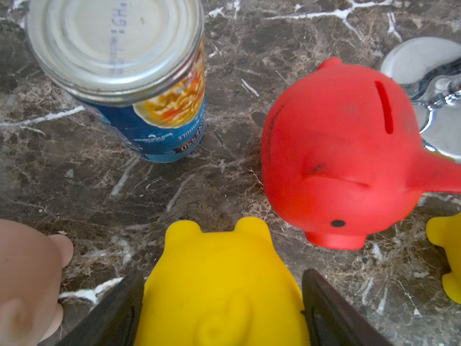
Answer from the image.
1. How far should I advance the hand so its fingertips are level with the blue-labelled soup can in cm?
4.8
2. Estimate how much forward motion is left before the fingertips come level with the red piggy bank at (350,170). (Unit: cm)
1.7
3. How far do you have to raise or lower the gripper, in its own frame, to point straight at the red piggy bank in cm?
4.8 up
4. Looking at the image, is the blue-labelled soup can situated on the gripper's left or right?
left
5. In which direction and by how much should the end effector translate sideways to align with the red piggy bank in cm?
5.8 to the right
